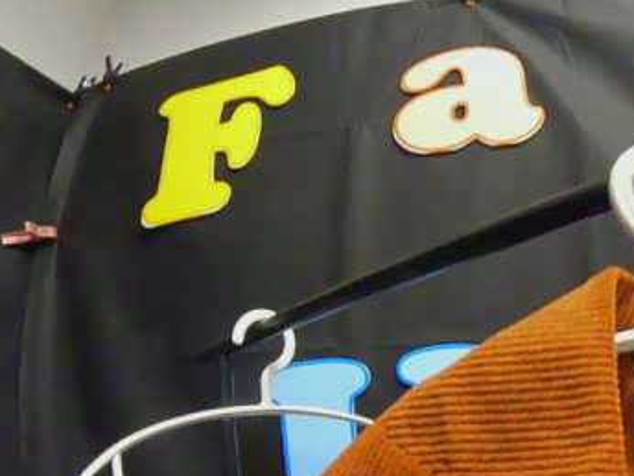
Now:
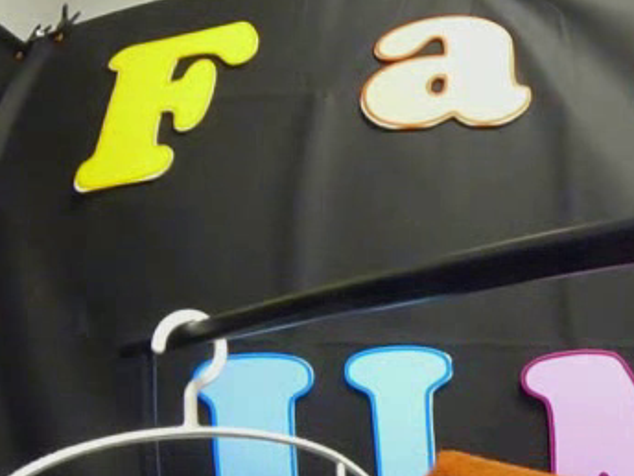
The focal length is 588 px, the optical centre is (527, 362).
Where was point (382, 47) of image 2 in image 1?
[406, 80]
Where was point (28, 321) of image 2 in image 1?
[106, 344]
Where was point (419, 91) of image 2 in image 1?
[443, 118]
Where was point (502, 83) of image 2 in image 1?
[516, 105]
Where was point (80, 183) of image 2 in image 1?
[146, 220]
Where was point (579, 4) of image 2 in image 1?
[579, 25]
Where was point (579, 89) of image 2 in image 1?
[587, 104]
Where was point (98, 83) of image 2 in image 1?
[152, 129]
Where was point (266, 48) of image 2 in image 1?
[302, 89]
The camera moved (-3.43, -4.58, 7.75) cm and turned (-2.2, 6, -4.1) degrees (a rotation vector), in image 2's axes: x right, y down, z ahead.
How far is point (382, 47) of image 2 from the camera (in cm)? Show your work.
In image 1: (406, 80)
Lens distortion: too large to triangulate
Estimated depth ≈ 74.2 cm
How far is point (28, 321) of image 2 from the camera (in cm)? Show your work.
In image 1: (106, 344)
Lens distortion: too large to triangulate
Estimated depth ≈ 61.9 cm
